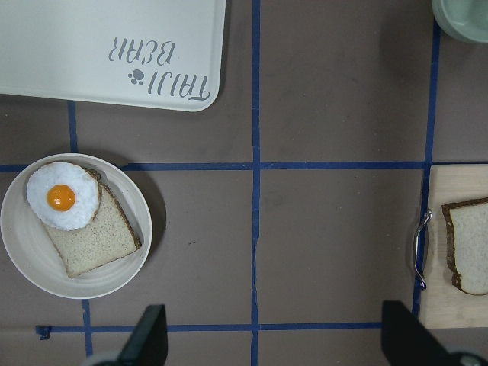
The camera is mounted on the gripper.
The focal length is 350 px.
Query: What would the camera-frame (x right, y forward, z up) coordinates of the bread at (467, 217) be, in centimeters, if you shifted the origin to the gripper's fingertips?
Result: (28.9, 31.9, 1.1)
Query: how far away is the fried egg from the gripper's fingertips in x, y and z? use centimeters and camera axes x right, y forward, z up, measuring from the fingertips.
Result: (-24.4, 29.2, 4.3)
